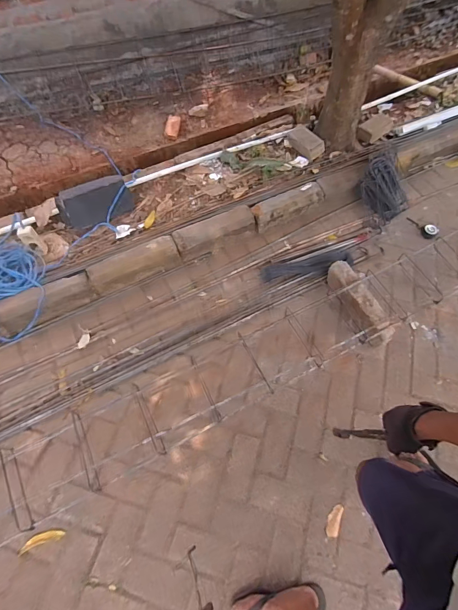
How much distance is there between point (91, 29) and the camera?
1.863 meters

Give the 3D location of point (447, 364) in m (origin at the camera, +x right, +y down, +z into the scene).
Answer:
(0.916, 0.245, 1.362)

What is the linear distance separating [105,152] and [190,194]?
721 mm

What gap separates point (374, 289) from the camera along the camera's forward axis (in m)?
1.350

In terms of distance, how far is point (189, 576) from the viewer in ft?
3.622

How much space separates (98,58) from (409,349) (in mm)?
2354

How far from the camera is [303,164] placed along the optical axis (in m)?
1.686

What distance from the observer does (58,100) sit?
6.682ft

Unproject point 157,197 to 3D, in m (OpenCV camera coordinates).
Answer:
(-0.354, -0.545, 1.677)

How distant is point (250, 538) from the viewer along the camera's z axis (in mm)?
1139

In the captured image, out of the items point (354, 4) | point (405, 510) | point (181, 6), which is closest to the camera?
point (405, 510)

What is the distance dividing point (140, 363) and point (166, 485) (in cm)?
44.9

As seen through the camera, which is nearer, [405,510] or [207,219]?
[405,510]

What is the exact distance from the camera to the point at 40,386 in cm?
140.8

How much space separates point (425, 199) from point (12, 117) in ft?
7.842

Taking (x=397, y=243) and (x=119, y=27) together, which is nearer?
(x=397, y=243)

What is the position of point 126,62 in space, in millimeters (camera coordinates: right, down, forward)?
(-636, -1517, 2025)

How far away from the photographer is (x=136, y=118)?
6.977 ft

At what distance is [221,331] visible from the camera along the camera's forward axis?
146.3 centimetres

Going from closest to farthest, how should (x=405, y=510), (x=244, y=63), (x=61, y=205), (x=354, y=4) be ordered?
(x=405, y=510) < (x=354, y=4) < (x=61, y=205) < (x=244, y=63)

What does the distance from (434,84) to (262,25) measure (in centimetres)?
120.7

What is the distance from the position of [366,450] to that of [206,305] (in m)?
0.842

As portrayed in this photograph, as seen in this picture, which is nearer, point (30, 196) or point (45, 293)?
point (45, 293)
